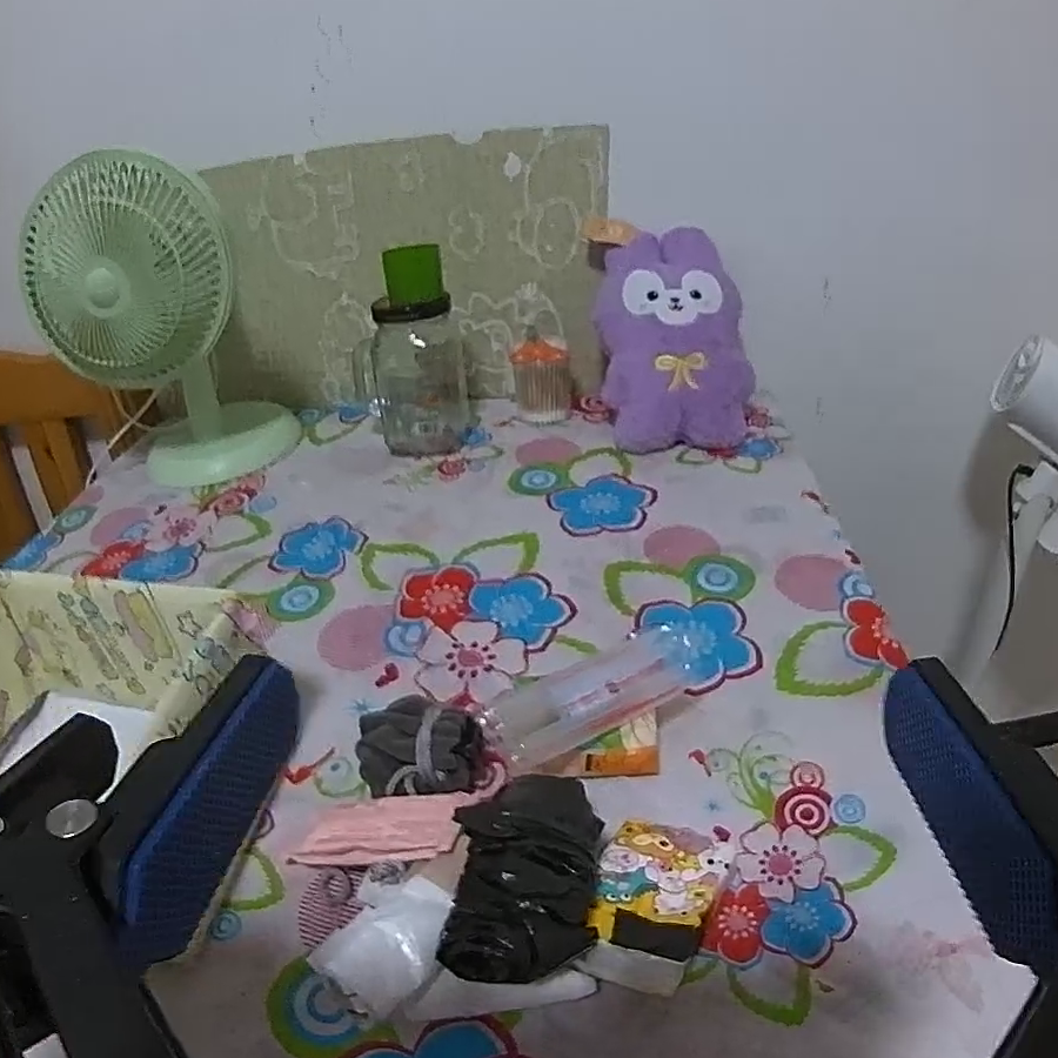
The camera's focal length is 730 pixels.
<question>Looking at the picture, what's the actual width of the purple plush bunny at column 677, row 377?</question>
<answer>Roughly 12.3 cm.</answer>
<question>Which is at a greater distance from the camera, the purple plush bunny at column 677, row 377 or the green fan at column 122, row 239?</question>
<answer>It's the purple plush bunny.</answer>
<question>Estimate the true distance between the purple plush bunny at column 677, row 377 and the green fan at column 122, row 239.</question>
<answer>Straight line: 48.2 cm.</answer>
